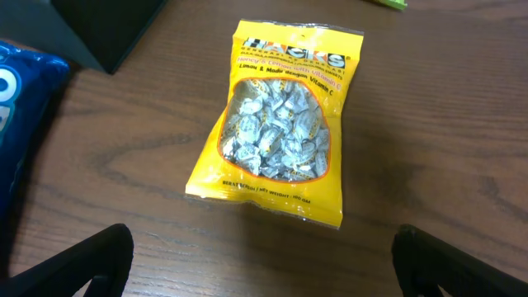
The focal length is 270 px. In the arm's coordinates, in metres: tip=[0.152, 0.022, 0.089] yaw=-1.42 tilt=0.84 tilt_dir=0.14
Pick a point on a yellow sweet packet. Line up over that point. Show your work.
Yellow sweet packet: at (268, 164)
Where the gripper would land: (258, 254)
Error right in the picture: about 0.006 m
Error up in the picture: about 0.058 m
Picture right, in the arm's axes = (cos(yaw), sin(yaw)) = (cos(-1.42), sin(-1.42)) = (0.150, -0.989)
Picture up, in the arm's axes = (-sin(yaw), cos(yaw)) = (0.989, 0.150)
Move = error right * picture right + error up * picture up = 0.006 * (0.150, -0.989) + 0.058 * (0.989, 0.150) = (0.058, 0.003) m
Goal = tip + move = (0.152, 0.022) + (0.058, 0.003) = (0.210, 0.025) m
Length of the move = sqrt(0.058^2 + 0.003^2) = 0.058 m
Lined up before the move (within 0.02 m)? 0.058 >= 0.02, so no
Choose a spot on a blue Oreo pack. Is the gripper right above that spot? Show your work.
Blue Oreo pack: at (34, 71)
Where the gripper would land: (258, 254)
Error right in the picture: about -0.176 m
Error up in the picture: about 0.128 m
Picture right, in the arm's axes = (cos(yaw), sin(yaw)) = (cos(-1.42), sin(-1.42)) = (0.150, -0.989)
Picture up, in the arm's axes = (-sin(yaw), cos(yaw)) = (0.989, 0.150)
Move = error right * picture right + error up * picture up = -0.176 * (0.150, -0.989) + 0.128 * (0.989, 0.150) = (0.100, 0.193) m
Goal = tip + move = (0.152, 0.022) + (0.100, 0.193) = (0.252, 0.215) m
Length of the move = sqrt(0.100^2 + 0.193^2) = 0.217 m
Lined up (within 0.02 m)? 0.217 >= 0.02, so no
